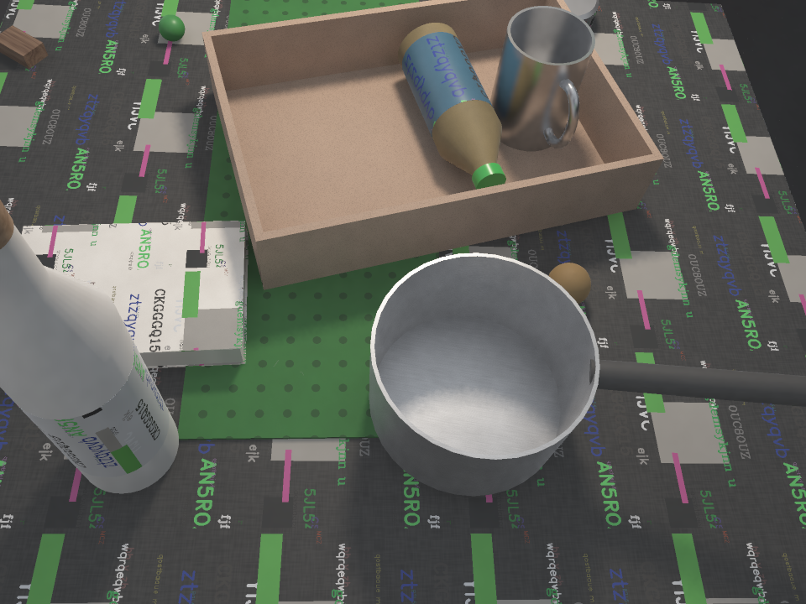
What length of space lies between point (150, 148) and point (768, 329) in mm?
625

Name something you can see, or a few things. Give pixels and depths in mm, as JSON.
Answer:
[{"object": "bottle", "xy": [452, 102], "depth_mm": 709}, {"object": "ball", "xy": [171, 28], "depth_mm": 802}]

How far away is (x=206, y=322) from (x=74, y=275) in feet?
0.402

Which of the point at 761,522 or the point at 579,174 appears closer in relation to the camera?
the point at 761,522

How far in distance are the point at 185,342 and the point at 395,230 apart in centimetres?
20.1

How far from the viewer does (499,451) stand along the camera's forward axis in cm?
59.7

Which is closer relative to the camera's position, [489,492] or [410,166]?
[489,492]

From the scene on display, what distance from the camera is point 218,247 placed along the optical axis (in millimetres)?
648

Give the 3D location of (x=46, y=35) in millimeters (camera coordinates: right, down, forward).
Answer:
(-394, -295, 813)

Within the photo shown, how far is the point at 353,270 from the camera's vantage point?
68.1cm

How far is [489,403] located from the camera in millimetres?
618

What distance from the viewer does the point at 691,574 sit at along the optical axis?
0.565m

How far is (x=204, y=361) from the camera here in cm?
61.6

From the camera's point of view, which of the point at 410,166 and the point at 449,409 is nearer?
the point at 449,409

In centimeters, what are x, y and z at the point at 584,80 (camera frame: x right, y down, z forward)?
(19.0, -23.2, 77.1)

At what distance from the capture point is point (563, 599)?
0.548 m

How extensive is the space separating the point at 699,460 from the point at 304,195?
16.96 inches

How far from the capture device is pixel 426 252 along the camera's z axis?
69.4 cm
